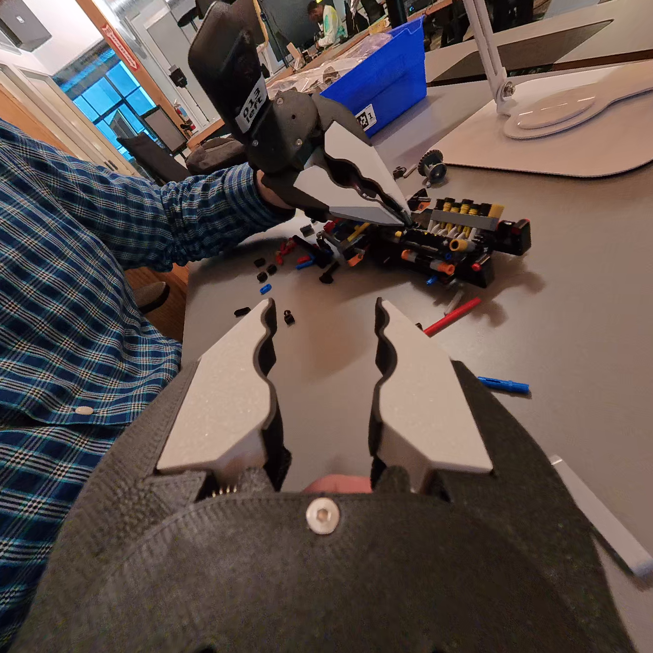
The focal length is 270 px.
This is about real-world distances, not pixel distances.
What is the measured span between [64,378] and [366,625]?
28.5cm

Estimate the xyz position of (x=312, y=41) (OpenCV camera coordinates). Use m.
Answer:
(-0.240, -4.735, 4.549)

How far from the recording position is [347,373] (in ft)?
0.679

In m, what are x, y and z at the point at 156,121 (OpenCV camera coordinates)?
(-1.393, -1.680, 2.243)

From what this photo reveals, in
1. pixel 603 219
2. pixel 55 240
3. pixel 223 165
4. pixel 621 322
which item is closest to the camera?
pixel 621 322

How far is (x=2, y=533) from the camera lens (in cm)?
15.9

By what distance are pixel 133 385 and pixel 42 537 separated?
123 mm

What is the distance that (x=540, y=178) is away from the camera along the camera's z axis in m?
0.239

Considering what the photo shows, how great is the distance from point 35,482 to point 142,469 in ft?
0.655

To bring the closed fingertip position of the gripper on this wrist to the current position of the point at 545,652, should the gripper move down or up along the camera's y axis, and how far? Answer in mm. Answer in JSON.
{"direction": "down", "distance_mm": 58}

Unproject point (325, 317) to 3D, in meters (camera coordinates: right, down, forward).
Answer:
(0.000, -0.008, 0.257)

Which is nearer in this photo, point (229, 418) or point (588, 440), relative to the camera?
point (229, 418)

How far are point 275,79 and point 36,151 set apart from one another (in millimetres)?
1948

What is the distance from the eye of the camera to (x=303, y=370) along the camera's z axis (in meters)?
0.229

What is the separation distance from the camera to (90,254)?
0.969ft

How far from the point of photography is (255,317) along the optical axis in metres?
0.114

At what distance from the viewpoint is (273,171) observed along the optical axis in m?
0.243

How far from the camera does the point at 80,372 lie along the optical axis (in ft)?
0.773

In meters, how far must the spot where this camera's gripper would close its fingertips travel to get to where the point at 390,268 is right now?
0.127

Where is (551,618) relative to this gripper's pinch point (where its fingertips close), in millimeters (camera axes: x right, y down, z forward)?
(31, 56, -114)

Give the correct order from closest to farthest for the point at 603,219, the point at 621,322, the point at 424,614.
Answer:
the point at 424,614 < the point at 621,322 < the point at 603,219

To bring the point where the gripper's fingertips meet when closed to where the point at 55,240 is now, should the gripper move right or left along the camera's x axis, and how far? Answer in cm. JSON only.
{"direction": "left", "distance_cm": 26.1}

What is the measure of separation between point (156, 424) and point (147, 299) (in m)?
0.536

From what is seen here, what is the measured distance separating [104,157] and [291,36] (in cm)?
354.4

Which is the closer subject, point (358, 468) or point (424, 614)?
point (424, 614)

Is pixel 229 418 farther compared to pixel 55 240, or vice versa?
pixel 55 240

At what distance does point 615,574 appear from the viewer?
9.8 cm
